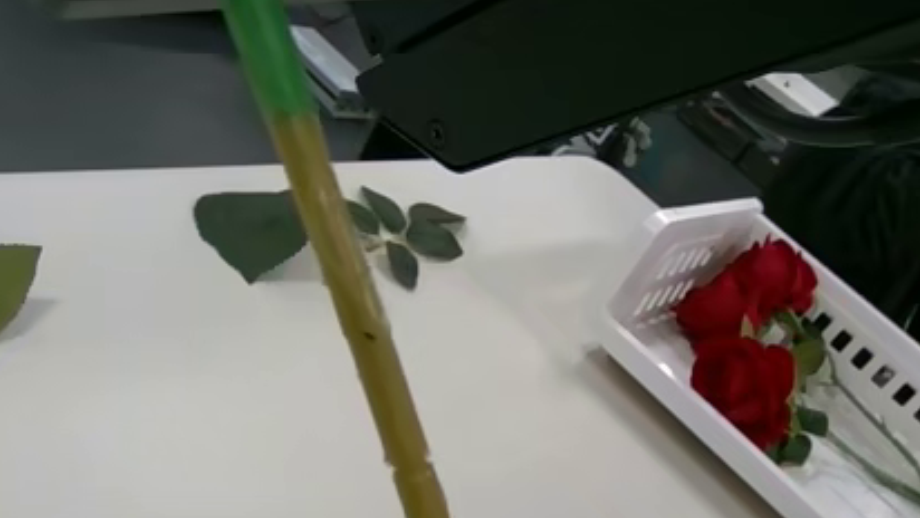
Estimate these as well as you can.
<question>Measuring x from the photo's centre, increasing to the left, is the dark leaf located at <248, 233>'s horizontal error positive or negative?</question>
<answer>positive</answer>
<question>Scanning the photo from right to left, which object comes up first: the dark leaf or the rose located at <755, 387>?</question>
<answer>the rose</answer>
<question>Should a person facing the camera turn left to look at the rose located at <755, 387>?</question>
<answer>yes</answer>
